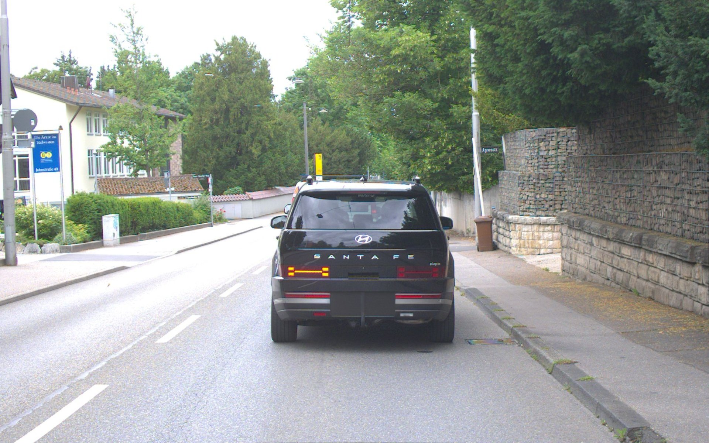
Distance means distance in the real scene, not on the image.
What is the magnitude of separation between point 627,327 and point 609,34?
3237mm

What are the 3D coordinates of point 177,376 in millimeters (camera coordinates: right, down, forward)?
(-1504, 1364, 10869)

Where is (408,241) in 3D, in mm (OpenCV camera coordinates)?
(535, 229, 11964)

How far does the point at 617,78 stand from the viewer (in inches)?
565

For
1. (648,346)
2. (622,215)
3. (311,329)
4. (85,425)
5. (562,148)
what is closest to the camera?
(85,425)

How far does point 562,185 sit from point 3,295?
13.4 m

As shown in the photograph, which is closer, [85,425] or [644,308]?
[85,425]

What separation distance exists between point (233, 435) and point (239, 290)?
12.2 meters

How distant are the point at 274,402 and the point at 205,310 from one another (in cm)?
768

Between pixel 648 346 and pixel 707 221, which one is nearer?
pixel 648 346

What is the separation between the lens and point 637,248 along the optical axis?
1736cm

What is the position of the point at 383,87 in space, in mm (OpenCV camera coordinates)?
(1186, -4883, 48060)

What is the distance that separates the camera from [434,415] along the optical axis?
896cm

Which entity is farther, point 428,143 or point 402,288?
point 428,143

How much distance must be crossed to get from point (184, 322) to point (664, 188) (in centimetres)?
632

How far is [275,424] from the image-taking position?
8.47 metres

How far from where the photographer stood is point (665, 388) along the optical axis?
9.37 meters

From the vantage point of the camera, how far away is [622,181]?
18.9m

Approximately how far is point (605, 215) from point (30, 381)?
1190cm

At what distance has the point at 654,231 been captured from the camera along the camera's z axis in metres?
16.8

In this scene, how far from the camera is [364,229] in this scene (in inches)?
472

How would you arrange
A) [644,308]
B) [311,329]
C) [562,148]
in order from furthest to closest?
[562,148] > [644,308] > [311,329]

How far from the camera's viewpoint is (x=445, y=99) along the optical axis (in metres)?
44.2
